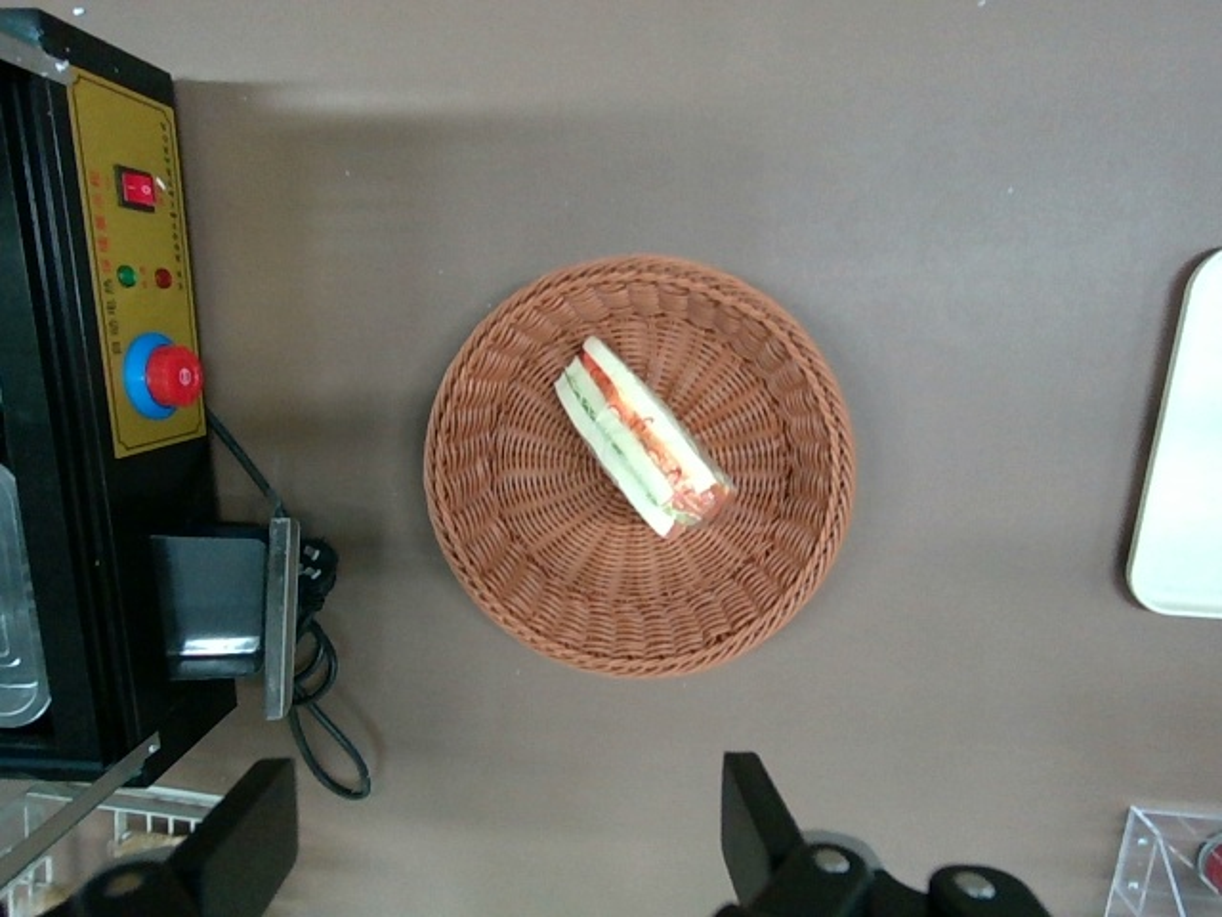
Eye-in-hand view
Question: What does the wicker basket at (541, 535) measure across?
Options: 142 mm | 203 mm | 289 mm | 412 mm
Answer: 289 mm

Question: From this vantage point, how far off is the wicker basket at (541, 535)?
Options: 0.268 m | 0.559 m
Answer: 0.559 m

